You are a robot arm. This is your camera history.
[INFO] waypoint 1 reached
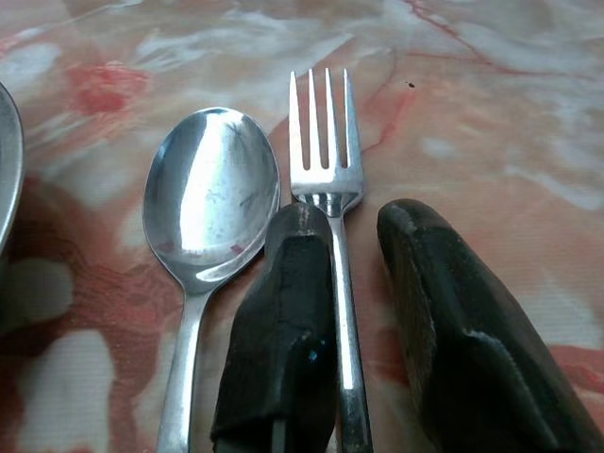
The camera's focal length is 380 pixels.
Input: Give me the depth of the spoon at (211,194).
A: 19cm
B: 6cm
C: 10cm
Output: C
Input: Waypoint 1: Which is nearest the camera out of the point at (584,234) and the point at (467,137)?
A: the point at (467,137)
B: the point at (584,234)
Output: B
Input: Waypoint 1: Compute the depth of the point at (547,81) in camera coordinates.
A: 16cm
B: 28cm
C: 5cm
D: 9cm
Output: A
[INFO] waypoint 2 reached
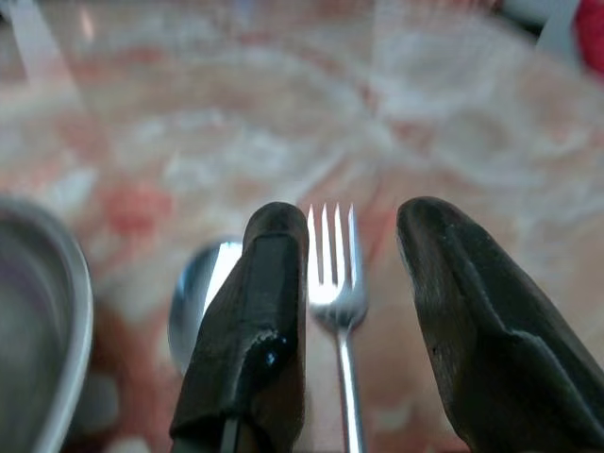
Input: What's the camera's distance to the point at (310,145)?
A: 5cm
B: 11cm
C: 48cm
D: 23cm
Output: D
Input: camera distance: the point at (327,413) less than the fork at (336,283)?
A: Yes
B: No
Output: A
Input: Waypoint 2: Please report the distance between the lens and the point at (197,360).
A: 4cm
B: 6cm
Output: B
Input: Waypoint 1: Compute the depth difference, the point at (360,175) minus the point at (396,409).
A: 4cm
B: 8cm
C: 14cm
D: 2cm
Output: A
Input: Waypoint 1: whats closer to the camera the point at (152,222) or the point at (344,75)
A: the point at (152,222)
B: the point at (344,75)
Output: A
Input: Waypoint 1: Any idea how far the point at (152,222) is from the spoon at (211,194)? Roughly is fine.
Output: 2cm
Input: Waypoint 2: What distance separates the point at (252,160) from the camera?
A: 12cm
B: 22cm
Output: B
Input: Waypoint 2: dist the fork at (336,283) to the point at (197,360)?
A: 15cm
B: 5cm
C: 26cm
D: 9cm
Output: D
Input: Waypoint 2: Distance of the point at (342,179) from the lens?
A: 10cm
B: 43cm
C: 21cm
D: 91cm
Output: C
